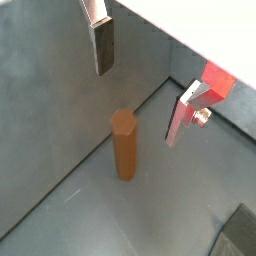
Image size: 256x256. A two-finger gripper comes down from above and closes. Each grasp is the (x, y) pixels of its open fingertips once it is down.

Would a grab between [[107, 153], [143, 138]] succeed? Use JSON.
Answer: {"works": true}

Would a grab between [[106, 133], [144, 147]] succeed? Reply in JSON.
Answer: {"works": true}

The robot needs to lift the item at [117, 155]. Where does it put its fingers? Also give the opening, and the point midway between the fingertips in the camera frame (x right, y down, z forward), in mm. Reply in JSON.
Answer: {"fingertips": [[104, 142], [144, 138]], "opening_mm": 54, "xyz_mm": [0, 12, 213]}

